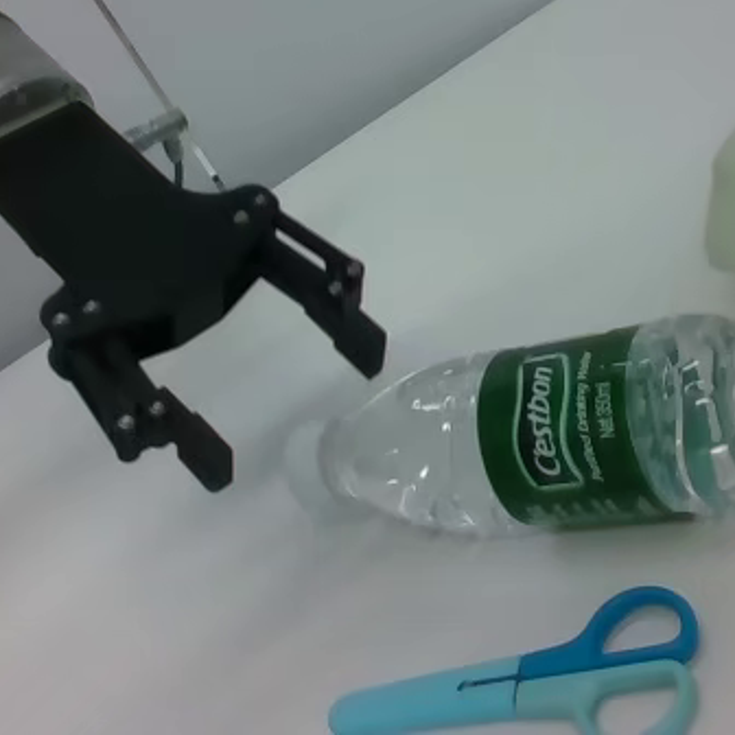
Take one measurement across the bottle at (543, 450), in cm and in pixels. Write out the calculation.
Real size ≈ 5.8 cm
Opposite edges: (532, 345), (552, 526)
Apparent size = √((552 - 532)² + (526 - 345)²) = 182 px
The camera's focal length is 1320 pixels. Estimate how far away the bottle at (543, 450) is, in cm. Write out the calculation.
Distance = focal length · real size / apparent size = 1320 · 5.8 / 182 = 42.1 cm
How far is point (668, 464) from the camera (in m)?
0.395
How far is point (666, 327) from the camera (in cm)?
41.5
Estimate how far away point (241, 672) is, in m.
0.469
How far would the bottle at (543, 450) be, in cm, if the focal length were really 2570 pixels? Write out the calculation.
Distance = focal length · real size / apparent size = 2570 · 5.8 / 182 = 81.9 cm
